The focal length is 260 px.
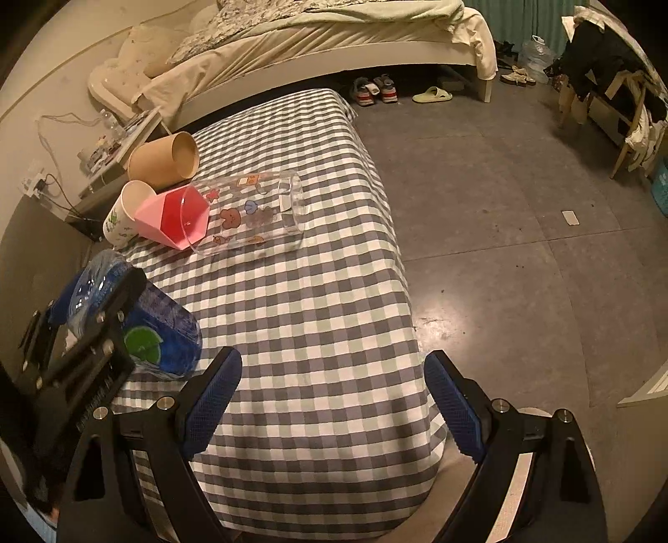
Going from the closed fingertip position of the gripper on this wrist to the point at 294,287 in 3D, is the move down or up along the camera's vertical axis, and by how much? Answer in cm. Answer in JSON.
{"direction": "up", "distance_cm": 3.1}

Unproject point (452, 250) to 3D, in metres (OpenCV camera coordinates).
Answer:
(0.365, -0.093, 0.727)

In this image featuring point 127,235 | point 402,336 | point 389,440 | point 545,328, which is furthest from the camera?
point 545,328

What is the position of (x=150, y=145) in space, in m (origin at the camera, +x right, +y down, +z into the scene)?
(-0.258, -0.191, 0.257)

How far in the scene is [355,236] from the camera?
21.1 cm

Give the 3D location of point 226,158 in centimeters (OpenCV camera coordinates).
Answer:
(-15.1, -17.3, 31.3)

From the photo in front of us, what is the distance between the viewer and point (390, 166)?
0.923 metres

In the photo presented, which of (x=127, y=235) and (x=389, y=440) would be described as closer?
(x=389, y=440)

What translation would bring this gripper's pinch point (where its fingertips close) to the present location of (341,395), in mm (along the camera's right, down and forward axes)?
(4, 41, 33)

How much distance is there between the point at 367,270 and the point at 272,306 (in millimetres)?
80

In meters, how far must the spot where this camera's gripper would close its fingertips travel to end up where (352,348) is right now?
0.049

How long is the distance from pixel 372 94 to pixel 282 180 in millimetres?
1298

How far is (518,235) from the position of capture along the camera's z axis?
27.39 inches

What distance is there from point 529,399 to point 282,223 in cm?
75.1

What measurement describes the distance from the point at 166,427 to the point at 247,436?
12.7cm

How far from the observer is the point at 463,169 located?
0.852m

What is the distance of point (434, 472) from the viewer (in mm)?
129

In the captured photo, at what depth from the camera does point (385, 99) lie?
1.110m

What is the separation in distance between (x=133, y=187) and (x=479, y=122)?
141.0 cm

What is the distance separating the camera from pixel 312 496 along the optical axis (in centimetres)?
13.3

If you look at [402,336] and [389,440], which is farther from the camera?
[402,336]

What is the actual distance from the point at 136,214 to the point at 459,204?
0.892m

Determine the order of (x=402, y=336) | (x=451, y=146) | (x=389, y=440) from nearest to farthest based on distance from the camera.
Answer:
(x=389, y=440) → (x=402, y=336) → (x=451, y=146)

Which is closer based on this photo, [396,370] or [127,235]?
[396,370]

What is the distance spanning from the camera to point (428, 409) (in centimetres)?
14.8

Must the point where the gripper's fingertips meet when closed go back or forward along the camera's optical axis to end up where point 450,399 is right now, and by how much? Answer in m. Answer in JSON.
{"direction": "back", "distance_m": 0.046}

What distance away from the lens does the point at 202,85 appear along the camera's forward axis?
2.947 ft
